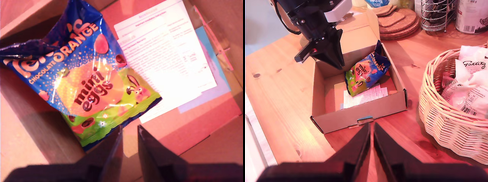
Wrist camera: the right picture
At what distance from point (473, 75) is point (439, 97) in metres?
0.064

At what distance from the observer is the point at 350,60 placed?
19.78 inches

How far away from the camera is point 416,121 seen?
360mm

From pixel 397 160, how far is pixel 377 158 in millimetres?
28

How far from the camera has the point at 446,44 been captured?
1.717ft

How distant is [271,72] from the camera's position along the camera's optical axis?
2.022 ft

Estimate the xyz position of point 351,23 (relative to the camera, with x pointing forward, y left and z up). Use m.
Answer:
(0.648, 0.067, 0.257)

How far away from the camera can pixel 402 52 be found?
544 millimetres

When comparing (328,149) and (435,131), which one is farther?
(328,149)

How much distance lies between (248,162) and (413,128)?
35.3 cm

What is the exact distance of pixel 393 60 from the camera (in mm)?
523

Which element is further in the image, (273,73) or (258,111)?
(273,73)

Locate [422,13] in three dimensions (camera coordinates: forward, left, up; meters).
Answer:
(0.589, -0.182, 0.268)

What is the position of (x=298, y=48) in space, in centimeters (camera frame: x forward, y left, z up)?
(70.5, 28.7, 17.7)

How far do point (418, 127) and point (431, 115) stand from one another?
0.089 meters

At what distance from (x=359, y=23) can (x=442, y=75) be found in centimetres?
41.5

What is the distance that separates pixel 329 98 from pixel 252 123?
0.211 metres

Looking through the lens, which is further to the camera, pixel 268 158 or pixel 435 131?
pixel 268 158

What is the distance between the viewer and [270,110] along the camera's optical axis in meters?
0.476

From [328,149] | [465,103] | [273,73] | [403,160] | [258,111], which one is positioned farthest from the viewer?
[273,73]

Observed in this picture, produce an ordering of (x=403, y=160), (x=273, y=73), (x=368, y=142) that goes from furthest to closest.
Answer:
(x=273, y=73) > (x=368, y=142) > (x=403, y=160)

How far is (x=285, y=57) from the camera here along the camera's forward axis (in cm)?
67.7

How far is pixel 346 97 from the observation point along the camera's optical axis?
1.474ft
